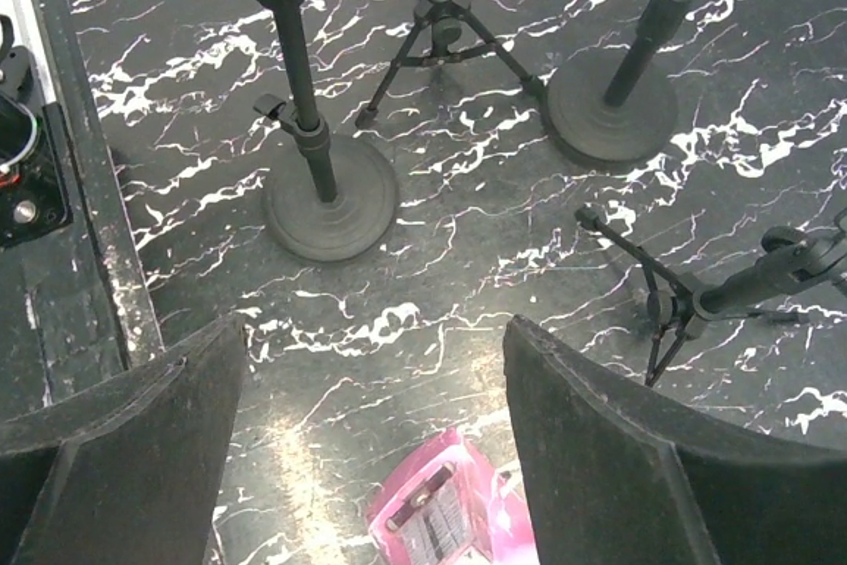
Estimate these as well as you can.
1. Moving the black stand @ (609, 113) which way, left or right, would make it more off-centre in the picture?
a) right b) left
a
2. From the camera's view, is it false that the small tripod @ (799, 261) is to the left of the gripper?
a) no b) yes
b
